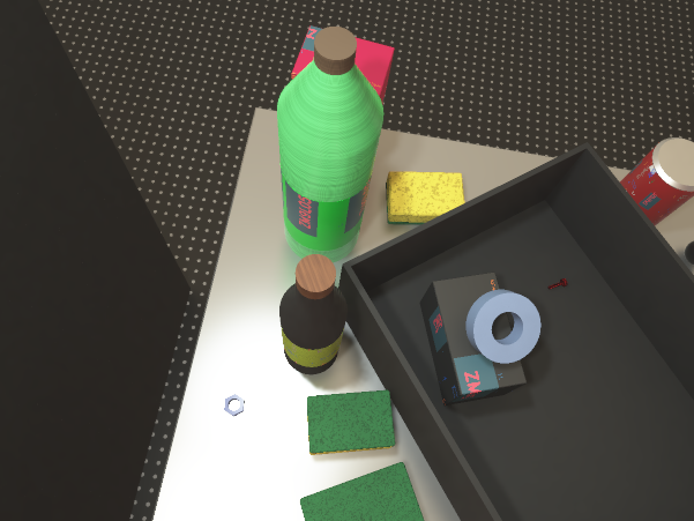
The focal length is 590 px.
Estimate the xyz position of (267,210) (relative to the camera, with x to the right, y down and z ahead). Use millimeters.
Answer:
(-95, -59, 708)

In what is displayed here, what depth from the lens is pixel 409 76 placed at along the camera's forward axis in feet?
6.126

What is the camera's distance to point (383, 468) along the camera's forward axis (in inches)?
23.06

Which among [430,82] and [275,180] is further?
[430,82]

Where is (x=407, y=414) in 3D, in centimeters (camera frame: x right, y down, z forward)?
(6.0, 15.5, 59.8)

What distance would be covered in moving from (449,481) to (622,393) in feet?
0.767

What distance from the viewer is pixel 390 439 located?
58.9 cm

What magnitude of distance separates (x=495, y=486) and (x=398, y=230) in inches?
11.83

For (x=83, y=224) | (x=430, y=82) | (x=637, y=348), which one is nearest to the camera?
(x=637, y=348)

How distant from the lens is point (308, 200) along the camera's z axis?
547 mm

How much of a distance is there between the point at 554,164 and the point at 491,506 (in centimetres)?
34.4

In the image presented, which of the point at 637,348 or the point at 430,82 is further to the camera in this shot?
the point at 430,82

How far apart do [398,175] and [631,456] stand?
0.399 metres

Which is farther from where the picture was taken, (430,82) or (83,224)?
(430,82)

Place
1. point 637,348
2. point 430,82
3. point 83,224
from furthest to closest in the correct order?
point 430,82
point 83,224
point 637,348

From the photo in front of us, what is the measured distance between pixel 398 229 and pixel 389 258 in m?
0.114

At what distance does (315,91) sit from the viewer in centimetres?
44.0

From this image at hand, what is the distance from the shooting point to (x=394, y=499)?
57.5cm

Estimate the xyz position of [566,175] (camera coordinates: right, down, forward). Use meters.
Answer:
(0.251, -0.098, 0.678)

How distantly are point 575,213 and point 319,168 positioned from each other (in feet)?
1.169

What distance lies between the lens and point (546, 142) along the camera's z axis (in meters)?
1.811

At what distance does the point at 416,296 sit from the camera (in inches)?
26.66

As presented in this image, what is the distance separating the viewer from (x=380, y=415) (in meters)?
0.597
